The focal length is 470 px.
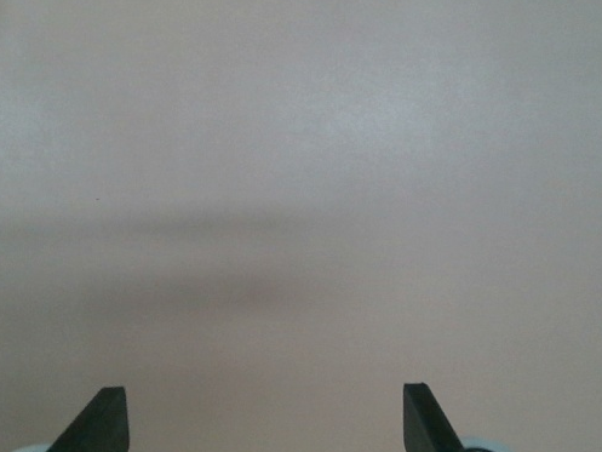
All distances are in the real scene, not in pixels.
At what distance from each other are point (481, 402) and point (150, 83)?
62.4 cm

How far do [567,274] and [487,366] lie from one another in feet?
0.540

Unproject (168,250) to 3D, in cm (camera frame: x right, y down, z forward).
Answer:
(-17.9, 3.3, 63.3)

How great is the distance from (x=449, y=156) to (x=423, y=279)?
16.6 centimetres

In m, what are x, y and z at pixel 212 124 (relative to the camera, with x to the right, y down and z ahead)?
(-0.115, -0.132, 0.606)

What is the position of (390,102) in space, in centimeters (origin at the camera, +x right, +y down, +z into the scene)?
(11.4, -15.8, 59.7)

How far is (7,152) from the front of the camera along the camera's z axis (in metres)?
0.617

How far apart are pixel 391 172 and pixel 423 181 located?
0.140 feet

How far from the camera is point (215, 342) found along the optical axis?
0.652 meters

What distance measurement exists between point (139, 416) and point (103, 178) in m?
0.342

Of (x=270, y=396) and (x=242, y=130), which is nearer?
(x=242, y=130)

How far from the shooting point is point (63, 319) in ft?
2.138

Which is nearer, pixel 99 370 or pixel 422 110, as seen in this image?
pixel 422 110

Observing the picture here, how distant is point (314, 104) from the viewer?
599 mm

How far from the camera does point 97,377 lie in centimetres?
66.4

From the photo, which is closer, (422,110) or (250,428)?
(422,110)

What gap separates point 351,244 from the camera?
62.7cm

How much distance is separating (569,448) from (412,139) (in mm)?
493

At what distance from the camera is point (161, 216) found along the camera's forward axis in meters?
0.626

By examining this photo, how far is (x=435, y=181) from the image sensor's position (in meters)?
0.611

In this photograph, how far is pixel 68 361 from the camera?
26.04 inches
